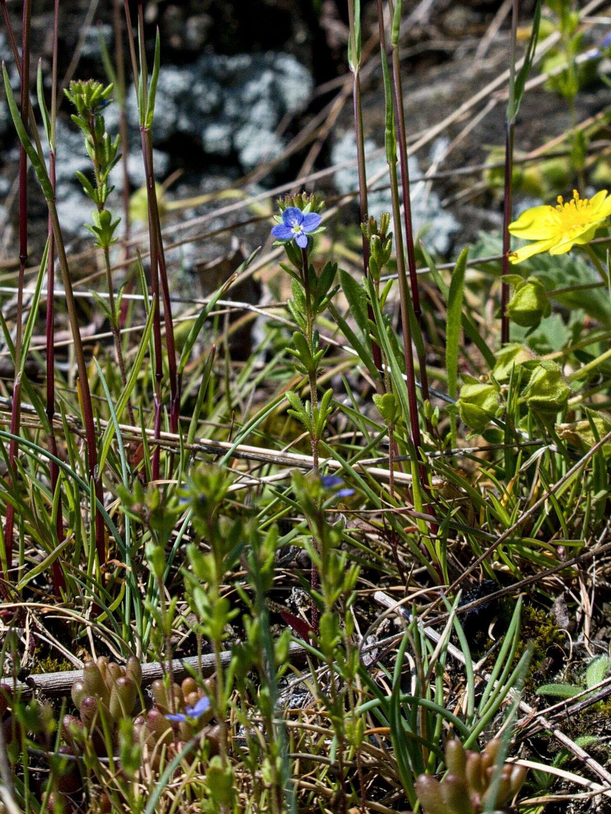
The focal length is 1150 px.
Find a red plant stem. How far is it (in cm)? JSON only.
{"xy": [407, 206], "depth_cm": 14.2}
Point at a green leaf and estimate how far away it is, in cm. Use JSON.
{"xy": [454, 331], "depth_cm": 15.2}
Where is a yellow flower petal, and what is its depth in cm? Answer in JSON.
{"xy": [536, 224], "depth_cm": 16.1}
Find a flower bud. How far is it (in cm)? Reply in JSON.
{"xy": [546, 388], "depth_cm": 14.0}
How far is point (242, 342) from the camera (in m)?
0.207
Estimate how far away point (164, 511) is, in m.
0.113
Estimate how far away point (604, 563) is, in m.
0.145
